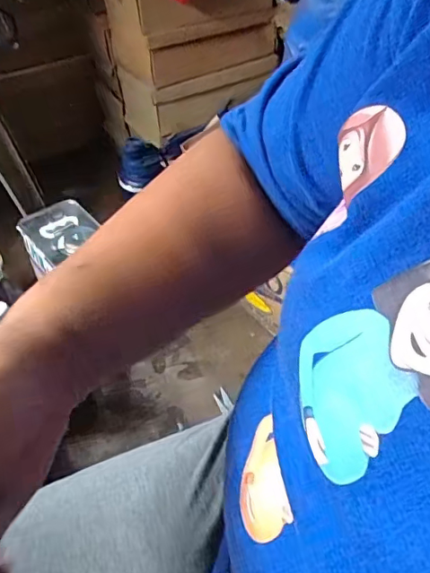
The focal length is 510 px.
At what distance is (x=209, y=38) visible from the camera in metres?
1.035

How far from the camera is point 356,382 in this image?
0.169 meters

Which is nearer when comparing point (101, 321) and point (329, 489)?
point (329, 489)

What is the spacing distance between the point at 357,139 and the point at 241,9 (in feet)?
3.193

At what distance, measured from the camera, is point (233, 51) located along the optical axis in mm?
1069

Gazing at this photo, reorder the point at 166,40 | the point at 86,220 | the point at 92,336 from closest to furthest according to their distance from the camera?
1. the point at 92,336
2. the point at 86,220
3. the point at 166,40

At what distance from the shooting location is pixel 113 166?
148.7 cm

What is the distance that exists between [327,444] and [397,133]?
0.119 meters

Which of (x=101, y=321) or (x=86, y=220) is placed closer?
(x=101, y=321)

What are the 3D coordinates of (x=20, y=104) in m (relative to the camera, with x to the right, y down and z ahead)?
(-0.465, -0.437, 1.227)

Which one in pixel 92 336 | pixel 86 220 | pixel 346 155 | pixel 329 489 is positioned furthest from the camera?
pixel 86 220

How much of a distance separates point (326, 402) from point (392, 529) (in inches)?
1.70

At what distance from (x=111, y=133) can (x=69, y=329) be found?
1.242m

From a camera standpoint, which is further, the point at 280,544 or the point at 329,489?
the point at 280,544

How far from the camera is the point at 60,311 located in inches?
9.46

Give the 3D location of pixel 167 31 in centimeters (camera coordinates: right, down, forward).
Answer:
(-9.3, -49.8, 98.0)

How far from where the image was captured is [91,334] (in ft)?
0.813

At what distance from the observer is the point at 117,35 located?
1017 millimetres

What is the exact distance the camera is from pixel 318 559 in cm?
18.4

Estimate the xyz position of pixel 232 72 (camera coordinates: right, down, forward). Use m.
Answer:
(0.037, -0.467, 1.089)

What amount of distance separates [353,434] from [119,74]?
3.734ft

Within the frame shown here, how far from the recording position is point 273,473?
22.2 cm

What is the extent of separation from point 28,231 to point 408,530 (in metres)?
0.811
